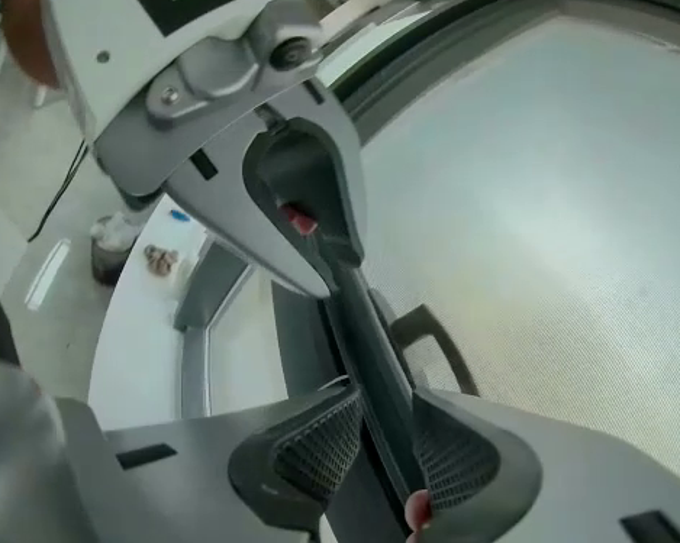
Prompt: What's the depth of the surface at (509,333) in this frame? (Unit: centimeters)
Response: 13.6 centimeters

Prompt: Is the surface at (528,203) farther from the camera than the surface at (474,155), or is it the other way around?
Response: The surface at (474,155)

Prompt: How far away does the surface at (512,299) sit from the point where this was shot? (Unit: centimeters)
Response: 14.5 centimeters

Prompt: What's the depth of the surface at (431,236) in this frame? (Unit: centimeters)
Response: 22.6 centimeters

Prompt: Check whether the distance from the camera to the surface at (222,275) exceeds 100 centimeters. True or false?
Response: False

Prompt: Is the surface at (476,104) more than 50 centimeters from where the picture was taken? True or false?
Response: False

